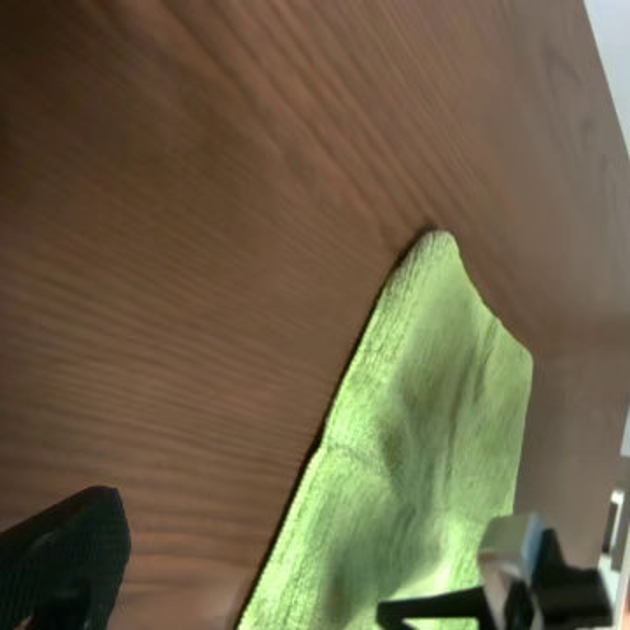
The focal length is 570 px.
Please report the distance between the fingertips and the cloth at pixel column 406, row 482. 28.5 centimeters
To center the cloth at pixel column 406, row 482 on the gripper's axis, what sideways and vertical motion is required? 1.6 centimeters to the right, then 18.7 centimeters down
